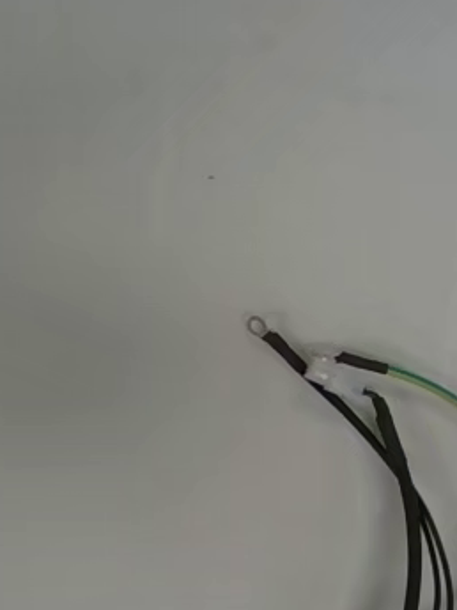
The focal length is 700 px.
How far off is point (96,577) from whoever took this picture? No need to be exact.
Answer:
278 mm
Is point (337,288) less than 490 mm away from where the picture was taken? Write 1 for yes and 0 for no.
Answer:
1
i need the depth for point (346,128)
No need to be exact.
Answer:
263 mm
